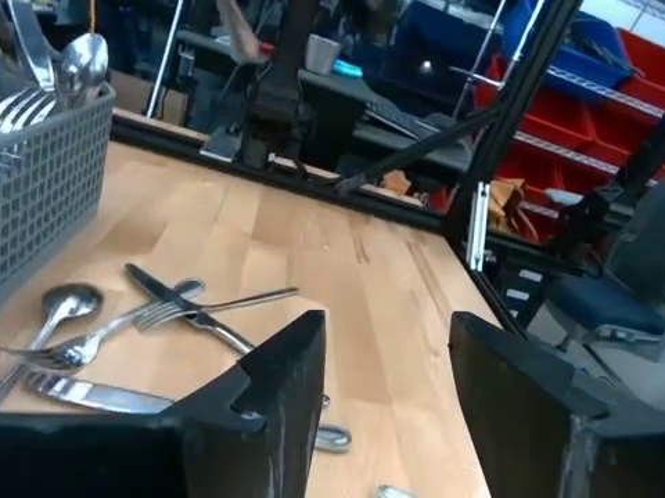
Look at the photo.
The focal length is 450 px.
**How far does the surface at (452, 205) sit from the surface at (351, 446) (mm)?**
532 millimetres.

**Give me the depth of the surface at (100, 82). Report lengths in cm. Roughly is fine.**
38 centimetres.

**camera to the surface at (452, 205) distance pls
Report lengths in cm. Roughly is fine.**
76 centimetres.

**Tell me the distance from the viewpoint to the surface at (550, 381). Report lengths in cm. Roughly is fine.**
7 centimetres.

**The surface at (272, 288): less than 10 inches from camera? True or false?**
False.

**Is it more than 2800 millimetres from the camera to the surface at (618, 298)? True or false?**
False.

